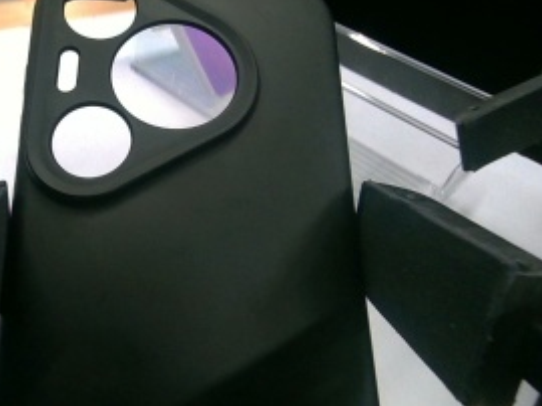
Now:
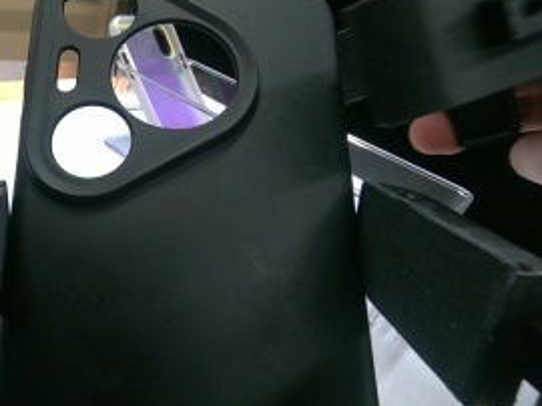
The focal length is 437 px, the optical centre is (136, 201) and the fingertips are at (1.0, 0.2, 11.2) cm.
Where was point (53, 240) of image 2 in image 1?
[169, 231]
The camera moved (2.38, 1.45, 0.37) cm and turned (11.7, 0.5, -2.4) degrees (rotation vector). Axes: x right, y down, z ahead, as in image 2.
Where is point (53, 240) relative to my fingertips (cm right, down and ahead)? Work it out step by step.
Match in image 1: (169, 231)
Lens distortion: small
Corrected for the turn = (169, 231) rotated by (-11.7, -0.5, 2.4) degrees = (163, 325)
Shift in x = 163 - 53 = 110 px
Pixels from centre = 163 - 136 = 27 px
Depth = (focal length * move right - pixels from centre * move ahead) / shift = (437 * 2.38 - 27 * 0.37) / 110 = (1040.06 - 9.99) / 110 = 1030.07 / 110 = 9.4 cm
Right of the camera = (x - centre x) * depth / focal length = (53 - 136) * 9.4 / 437 = -1.8 cm
Down from the camera = (y - centre y) * depth / focal length = (240 - 201) * 9.4 / 437 = 0.8 cm
Offset = (right, down, depth) - fingertips = (-1.8, 0.8, 9.4) - (1.0, 0.2, 11.2) = (-2.8, 0.6, -1.8) cm
Between the fingers? maybe
